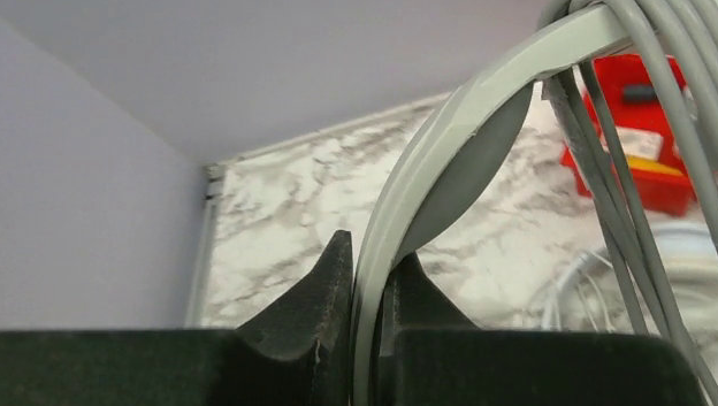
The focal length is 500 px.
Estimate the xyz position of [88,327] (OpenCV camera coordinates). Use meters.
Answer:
(-0.291, 0.134, 0.566)

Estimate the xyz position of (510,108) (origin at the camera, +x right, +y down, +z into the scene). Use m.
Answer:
(0.031, -0.019, 0.100)

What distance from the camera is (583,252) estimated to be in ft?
1.401

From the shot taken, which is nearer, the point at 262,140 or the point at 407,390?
the point at 407,390

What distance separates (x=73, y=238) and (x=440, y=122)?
22.82 inches

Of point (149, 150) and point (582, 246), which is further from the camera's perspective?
point (149, 150)

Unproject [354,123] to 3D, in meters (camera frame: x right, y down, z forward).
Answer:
(-0.004, -0.109, 0.683)

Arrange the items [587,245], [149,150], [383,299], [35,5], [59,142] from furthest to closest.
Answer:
[149,150]
[59,142]
[35,5]
[587,245]
[383,299]

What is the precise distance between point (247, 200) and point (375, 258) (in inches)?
24.39

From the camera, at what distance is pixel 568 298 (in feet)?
1.505

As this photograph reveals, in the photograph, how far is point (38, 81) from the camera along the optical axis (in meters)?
0.573

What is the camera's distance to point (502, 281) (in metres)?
0.494

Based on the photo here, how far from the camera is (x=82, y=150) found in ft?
1.985

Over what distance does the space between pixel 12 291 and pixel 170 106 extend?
284 millimetres

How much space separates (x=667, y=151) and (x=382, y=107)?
35.2 cm

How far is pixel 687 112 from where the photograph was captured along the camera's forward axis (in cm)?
8.5

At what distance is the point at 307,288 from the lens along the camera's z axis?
0.100m

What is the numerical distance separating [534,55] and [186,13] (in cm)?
52.9

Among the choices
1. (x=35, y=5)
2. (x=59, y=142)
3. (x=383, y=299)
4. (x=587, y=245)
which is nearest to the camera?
(x=383, y=299)

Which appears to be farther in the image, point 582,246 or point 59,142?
point 59,142

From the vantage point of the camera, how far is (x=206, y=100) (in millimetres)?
664

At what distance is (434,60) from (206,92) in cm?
29.5

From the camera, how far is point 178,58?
0.599 metres
